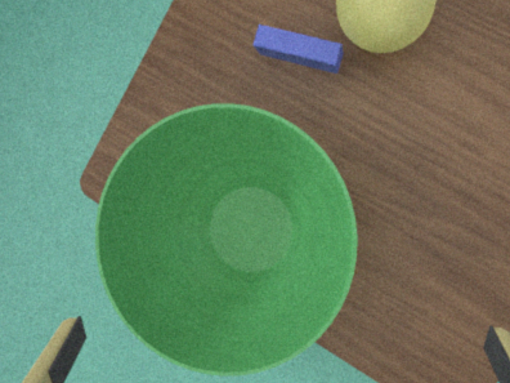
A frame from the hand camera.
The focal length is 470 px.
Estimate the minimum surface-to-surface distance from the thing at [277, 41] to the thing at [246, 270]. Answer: 6.4 centimetres
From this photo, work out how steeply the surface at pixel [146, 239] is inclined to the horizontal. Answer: 61°
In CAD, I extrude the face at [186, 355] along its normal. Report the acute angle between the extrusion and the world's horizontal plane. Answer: 6°
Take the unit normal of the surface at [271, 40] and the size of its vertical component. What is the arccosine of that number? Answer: 1°
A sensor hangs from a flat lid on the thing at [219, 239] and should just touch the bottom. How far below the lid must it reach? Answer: 8.4 centimetres
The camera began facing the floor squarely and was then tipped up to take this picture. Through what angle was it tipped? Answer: 13°
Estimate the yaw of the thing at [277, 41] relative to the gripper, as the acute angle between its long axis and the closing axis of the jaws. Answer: 15°
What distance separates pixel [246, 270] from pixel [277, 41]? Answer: 17.6 centimetres
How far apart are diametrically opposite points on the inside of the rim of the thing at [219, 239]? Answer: 16.3 centimetres
